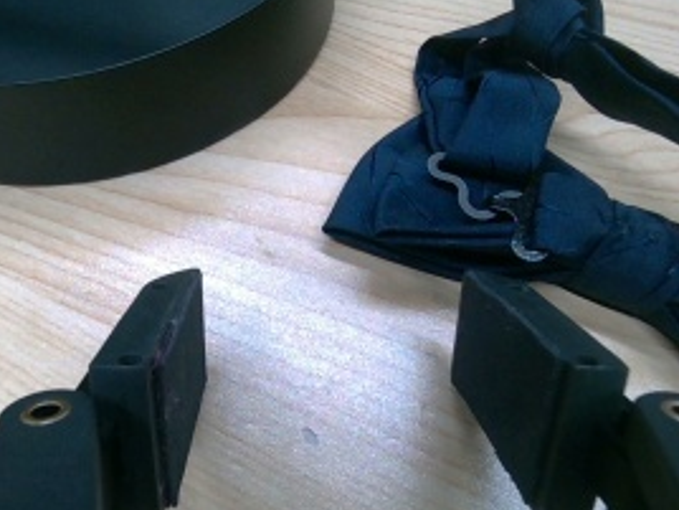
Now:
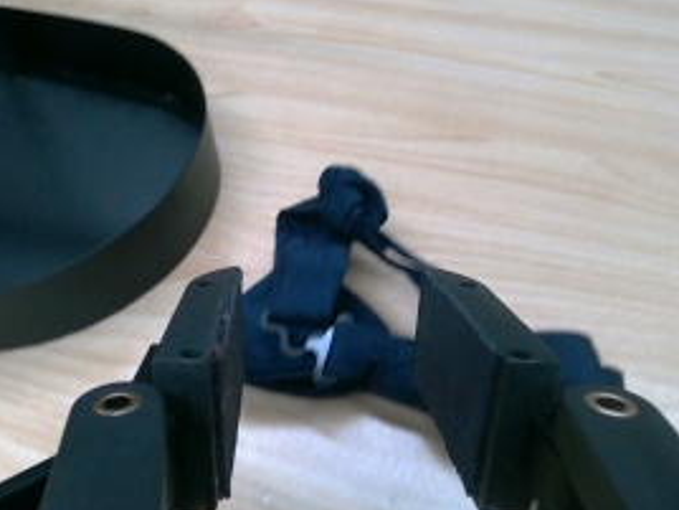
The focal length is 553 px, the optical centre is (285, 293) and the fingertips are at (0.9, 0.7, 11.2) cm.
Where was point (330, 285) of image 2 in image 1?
[537, 126]
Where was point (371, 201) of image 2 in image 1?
[594, 13]
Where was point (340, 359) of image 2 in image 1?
[549, 229]
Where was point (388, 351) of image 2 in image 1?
[621, 225]
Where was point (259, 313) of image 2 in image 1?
[418, 161]
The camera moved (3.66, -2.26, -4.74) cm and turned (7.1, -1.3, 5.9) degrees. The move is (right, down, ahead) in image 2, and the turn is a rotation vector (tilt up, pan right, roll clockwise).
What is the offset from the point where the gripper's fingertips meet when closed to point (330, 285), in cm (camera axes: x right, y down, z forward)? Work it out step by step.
In image 1: (537, 126)
Lens distortion: small
Corrected for the turn = (537, 126) rotated by (-7.1, 1.3, -5.9) degrees = (529, 172)
Shift in x = 529 - 330 = 199 px
Pixels from centre = 529 - 285 = 244 px
Depth = (focal length * move right - pixels from centre * move ahead) / shift = (553 * 3.66 - 244 * (-4.74)) / 199 = (2023.98 - (-1156.56)) / 199 = 3180.54 / 199 = 16.0 cm
Right of the camera = (x - centre x) * depth / focal length = (330 - 285) * 16.0 / 553 = 1.3 cm
Down from the camera = (y - centre y) * depth / focal length = (285 - 293) * 16.0 / 553 = -0.2 cm
From the fingertips = (right, down, depth) - fingertips = (1.3, -0.2, 16.0) - (0.9, 0.7, 11.2) = (0.4, -0.9, 4.8) cm
Between the fingers? no
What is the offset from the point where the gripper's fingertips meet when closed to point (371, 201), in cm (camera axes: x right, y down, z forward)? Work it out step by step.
In image 1: (594, 13)
Lens distortion: small
Corrected for the turn = (594, 13) rotated by (-7.1, 1.3, -5.9) degrees = (567, 63)
Shift in x = 567 - 371 = 196 px
Pixels from centre = 567 - 285 = 282 px
Depth = (focal length * move right - pixels from centre * move ahead) / shift = (553 * 3.66 - 282 * (-4.74)) / 196 = (2023.98 - (-1336.68)) / 196 = 3360.66 / 196 = 17.1 cm
Right of the camera = (x - centre x) * depth / focal length = (371 - 285) * 17.1 / 553 = 2.7 cm
Down from the camera = (y - centre y) * depth / focal length = (201 - 293) * 17.1 / 553 = -2.8 cm
From the fingertips = (right, down, depth) - fingertips = (2.7, -2.8, 17.1) - (0.9, 0.7, 11.2) = (1.8, -3.5, 5.9) cm
Between the fingers? no
